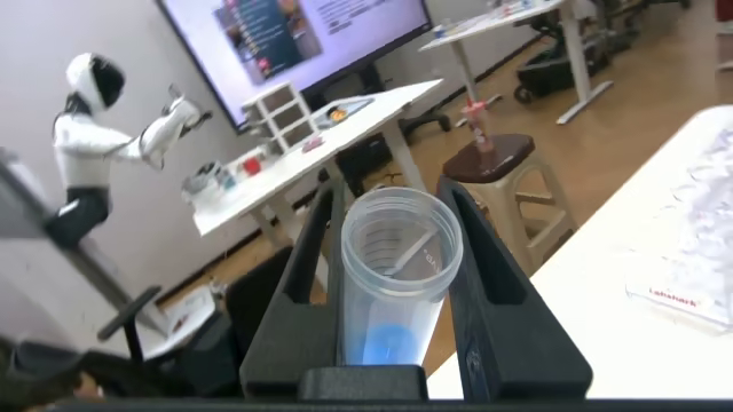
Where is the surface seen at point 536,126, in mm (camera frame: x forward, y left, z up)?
(2445, -1170, 519)

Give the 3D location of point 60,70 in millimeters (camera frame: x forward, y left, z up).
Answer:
(2283, 1873, 838)

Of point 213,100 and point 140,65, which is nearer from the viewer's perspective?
point 140,65

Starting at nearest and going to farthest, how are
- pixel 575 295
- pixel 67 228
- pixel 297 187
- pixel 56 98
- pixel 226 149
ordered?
pixel 575 295 → pixel 67 228 → pixel 56 98 → pixel 226 149 → pixel 297 187

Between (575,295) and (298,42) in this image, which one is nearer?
(575,295)

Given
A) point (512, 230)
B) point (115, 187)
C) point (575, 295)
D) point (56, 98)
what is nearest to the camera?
point (575, 295)

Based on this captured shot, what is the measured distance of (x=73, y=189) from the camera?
1.44 m

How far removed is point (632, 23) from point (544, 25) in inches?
41.03

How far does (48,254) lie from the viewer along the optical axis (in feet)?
4.57

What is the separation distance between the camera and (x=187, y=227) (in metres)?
2.87

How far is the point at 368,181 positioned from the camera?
304.2 cm

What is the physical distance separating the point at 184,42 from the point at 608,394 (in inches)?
106.34

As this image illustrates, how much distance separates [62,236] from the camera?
55.82 inches

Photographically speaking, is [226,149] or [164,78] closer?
[164,78]

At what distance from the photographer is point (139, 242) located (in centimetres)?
272.0

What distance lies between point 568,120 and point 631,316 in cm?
230.0

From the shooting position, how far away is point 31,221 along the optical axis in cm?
135.8

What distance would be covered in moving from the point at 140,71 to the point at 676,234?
2928 mm

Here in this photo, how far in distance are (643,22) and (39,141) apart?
15.624 feet

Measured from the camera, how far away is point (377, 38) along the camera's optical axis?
117.21 inches

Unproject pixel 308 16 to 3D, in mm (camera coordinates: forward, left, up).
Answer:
(2675, 375, 1367)

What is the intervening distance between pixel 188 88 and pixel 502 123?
2.30m

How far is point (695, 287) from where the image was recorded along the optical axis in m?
0.34
